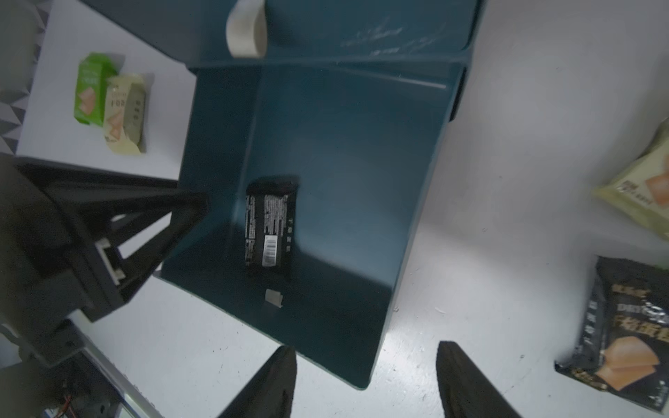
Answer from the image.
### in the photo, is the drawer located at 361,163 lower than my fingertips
No.

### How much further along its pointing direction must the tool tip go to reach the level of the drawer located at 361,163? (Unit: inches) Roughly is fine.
5 in forward.

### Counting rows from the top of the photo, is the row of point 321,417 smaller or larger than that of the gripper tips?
The row number is larger for point 321,417.

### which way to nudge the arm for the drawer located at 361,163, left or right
Going by the photo, right.

